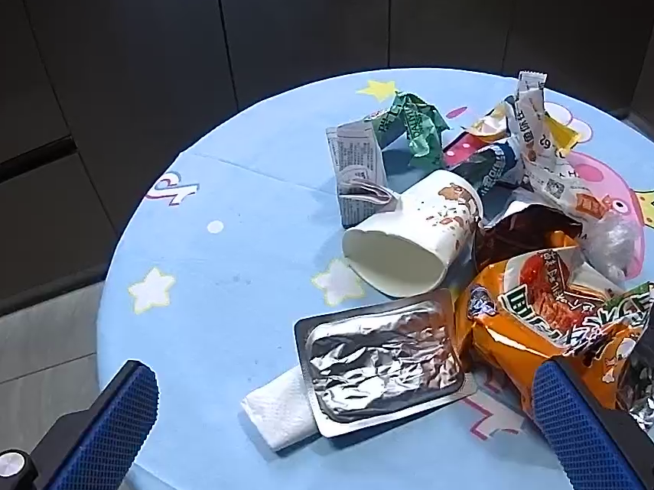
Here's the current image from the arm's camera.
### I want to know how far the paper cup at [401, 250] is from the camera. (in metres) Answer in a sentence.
The distance from the camera to the paper cup at [401, 250] is 0.279 metres.

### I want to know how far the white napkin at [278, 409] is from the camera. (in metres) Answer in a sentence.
The distance from the camera to the white napkin at [278, 409] is 0.240 metres.

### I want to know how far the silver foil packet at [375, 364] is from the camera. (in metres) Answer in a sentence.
The distance from the camera to the silver foil packet at [375, 364] is 0.255 metres.

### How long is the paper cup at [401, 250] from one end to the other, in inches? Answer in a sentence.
The length of the paper cup at [401, 250] is about 3.7 inches.

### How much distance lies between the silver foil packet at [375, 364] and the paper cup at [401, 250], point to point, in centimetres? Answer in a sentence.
The actual distance between the silver foil packet at [375, 364] and the paper cup at [401, 250] is close to 6.9 centimetres.

